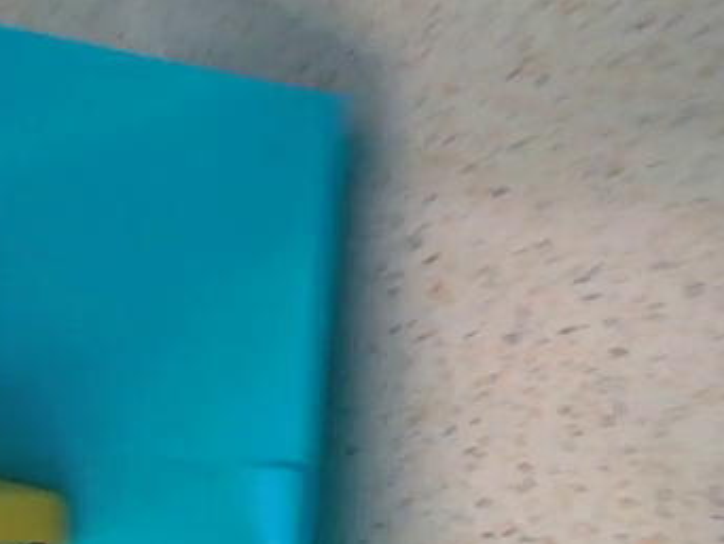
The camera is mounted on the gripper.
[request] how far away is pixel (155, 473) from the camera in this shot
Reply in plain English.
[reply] Looking through the camera, pixel (155, 473) is about 20.2 centimeters away.
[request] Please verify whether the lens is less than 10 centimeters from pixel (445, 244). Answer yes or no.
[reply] no
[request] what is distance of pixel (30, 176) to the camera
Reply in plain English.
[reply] Pixel (30, 176) is at a depth of 20.3 centimeters.
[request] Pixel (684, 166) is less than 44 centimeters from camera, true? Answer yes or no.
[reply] yes
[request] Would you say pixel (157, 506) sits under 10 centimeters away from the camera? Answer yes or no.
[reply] no
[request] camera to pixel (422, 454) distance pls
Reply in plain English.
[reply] The camera's distance to pixel (422, 454) comes out to 22.5 centimeters.
